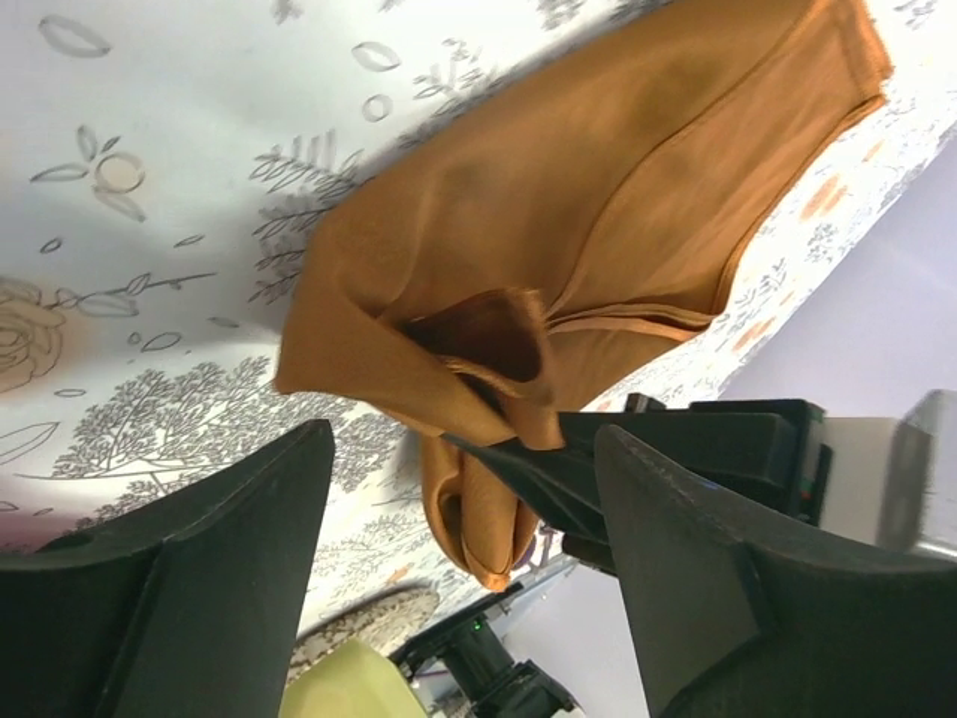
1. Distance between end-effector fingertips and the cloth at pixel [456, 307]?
approx. 1.9 in
